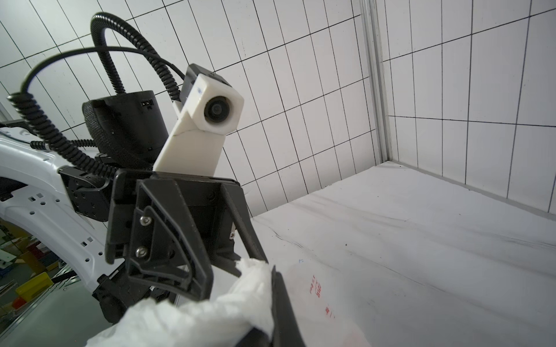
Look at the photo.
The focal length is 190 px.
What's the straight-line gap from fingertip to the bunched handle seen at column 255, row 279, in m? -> 0.020
